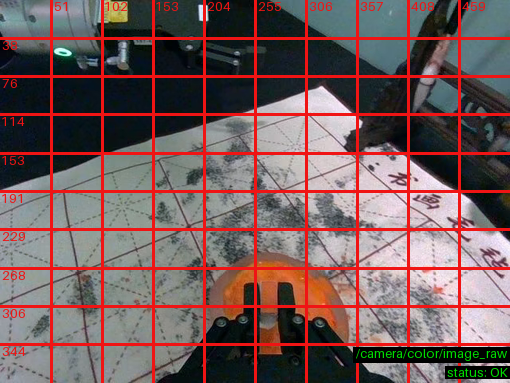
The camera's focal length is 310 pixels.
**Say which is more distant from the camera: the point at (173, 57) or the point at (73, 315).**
point at (173, 57)

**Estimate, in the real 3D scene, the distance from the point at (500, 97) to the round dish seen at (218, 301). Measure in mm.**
265

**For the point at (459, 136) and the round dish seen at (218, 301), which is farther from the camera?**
point at (459, 136)

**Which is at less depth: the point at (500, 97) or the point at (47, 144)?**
point at (500, 97)

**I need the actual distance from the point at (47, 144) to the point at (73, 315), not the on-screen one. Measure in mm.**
220

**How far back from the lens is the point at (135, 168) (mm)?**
335

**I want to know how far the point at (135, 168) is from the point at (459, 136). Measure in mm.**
317

